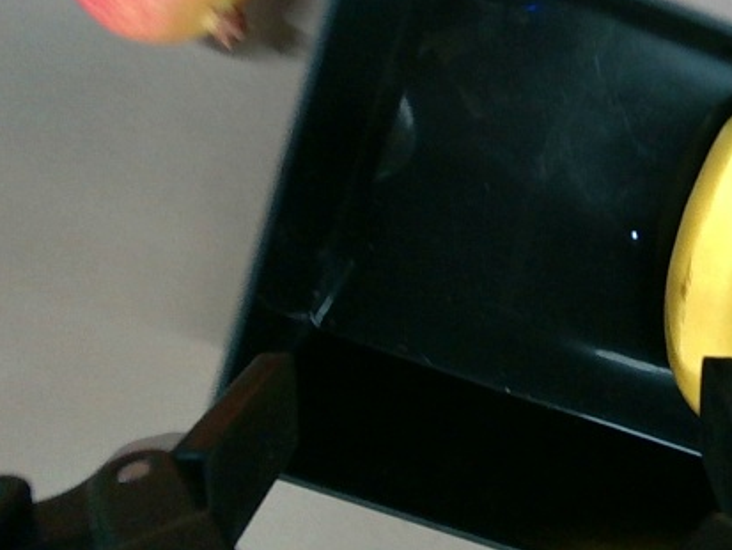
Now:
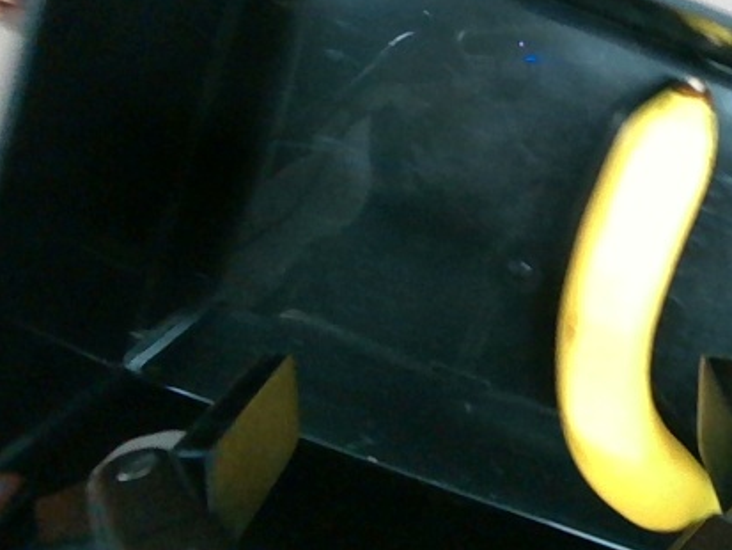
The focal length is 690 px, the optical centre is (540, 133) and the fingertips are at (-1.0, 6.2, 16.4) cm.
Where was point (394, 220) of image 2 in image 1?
[530, 201]
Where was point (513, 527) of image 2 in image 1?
[621, 440]
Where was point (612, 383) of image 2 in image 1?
[712, 331]
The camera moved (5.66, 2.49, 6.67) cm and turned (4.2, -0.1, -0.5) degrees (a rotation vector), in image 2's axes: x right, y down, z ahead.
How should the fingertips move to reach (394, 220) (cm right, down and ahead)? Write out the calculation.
In image 1: (530, 201)
Lens distortion: small
Without the rotation = (530, 201) rotated by (-4.2, 0.1, 0.5) degrees = (530, 252)
Shift in x = 530 − 394 = 136 px
Pixels from centre = 530 − 540 = -10 px
Depth = (focal length × move right − pixels from centre × move ahead) / shift = (690 × 5.66 − (-10) × 6.67) / 136 = (3905.4 − (-66.7)) / 136 = 3972.1 / 136 = 29.2 cm
Right of the camera = (x − centre x) × depth / focal length = (394 − 540) × 29.2 / 690 = -6.2 cm
Down from the camera = (y − centre y) × depth / focal length = (220 − 133) × 29.2 / 690 = 3.7 cm
Offset = (right, down, depth) − fingertips = (-6.2, 3.7, 29.2) − (-1.0, 6.2, 16.4) = (-5.2, -2.5, 12.8) cm
Would closing now pinch that exact spot? no
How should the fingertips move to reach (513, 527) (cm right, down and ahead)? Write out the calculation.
In image 1: (621, 440)
Lens distortion: small
Without the rotation = (621, 440) rotated by (-4.2, 0.1, 0.5) degrees = (622, 504)
Shift in x = 622 − 513 = 109 px
Pixels from centre = 622 − 540 = 82 px
Depth = (focal length × move right − pixels from centre × move ahead) / shift = (690 × 5.66 − 82 × 6.67) / 109 = (3905.4 − 546.94) / 109 = 3358.46 / 109 = 30.8 cm
Right of the camera ≈ -1.3 cm
Down from the camera ≈ 17.8 cm
Offset = (right, down, depth) − fingertips = (-1.3, 17.8, 30.8) − (-1.0, 6.2, 16.4) = (-0.3, 11.6, 14.4) cm
Would closing now pinch that exact spot? no
